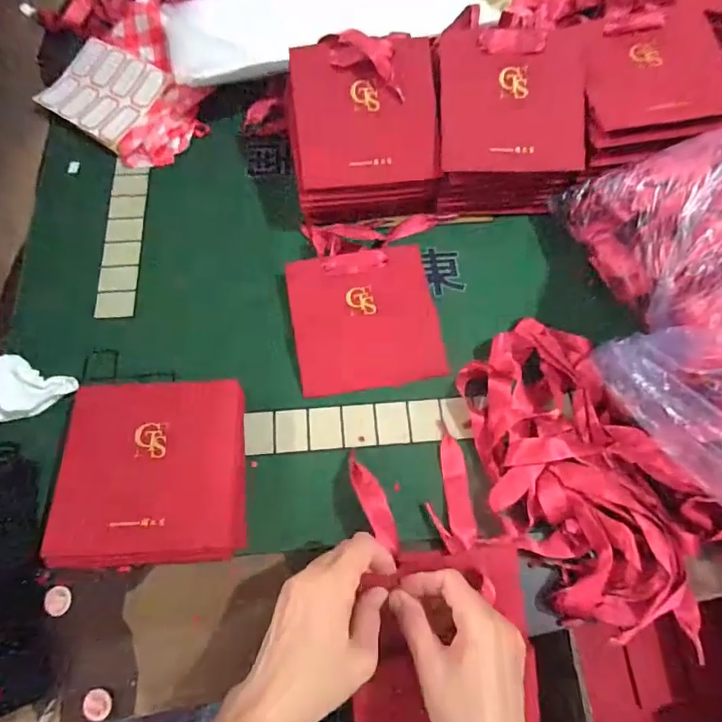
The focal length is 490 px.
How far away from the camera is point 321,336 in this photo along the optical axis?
18.72 inches

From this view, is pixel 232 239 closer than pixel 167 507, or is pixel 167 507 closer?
pixel 167 507

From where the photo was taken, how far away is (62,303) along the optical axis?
1.579ft

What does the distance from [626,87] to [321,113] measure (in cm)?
31.0

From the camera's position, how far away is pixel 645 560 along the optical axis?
37.6cm

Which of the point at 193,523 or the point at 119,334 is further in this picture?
the point at 119,334

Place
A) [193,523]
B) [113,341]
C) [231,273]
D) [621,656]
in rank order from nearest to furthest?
[193,523] → [113,341] → [231,273] → [621,656]

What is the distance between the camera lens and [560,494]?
39.9cm

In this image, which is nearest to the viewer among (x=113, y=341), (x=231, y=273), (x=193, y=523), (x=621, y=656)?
(x=193, y=523)

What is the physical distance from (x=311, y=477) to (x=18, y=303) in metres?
0.33

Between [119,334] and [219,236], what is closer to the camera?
[119,334]

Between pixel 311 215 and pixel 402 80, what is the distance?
160 millimetres

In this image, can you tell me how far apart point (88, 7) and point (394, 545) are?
30.32 inches

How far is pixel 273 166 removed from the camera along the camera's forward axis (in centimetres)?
57.9

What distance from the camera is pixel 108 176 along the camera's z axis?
555 mm

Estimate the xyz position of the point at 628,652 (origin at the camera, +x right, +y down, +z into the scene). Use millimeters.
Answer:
(349, 380, 639)

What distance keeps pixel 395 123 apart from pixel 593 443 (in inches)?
13.96

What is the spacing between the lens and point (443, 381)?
1.521 feet

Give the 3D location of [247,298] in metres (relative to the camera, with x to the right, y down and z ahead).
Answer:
(-0.118, -0.066, 0.513)

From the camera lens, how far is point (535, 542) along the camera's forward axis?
40.5cm

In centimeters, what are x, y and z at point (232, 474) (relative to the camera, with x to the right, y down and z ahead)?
(-10.8, 9.6, 41.2)

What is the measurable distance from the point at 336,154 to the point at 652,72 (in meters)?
0.33

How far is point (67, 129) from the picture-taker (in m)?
0.57
